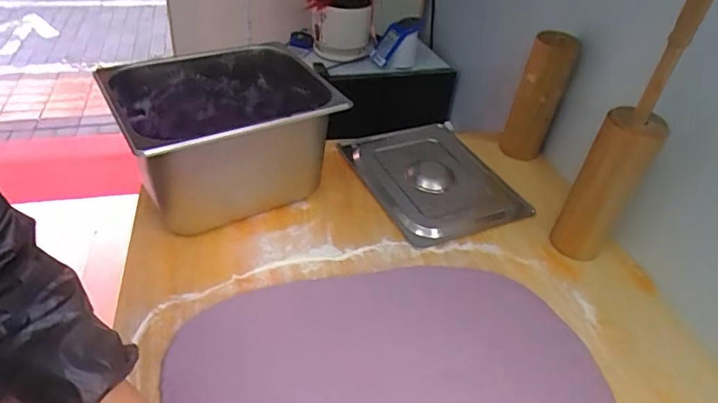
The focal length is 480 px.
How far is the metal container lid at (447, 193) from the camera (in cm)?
91.8
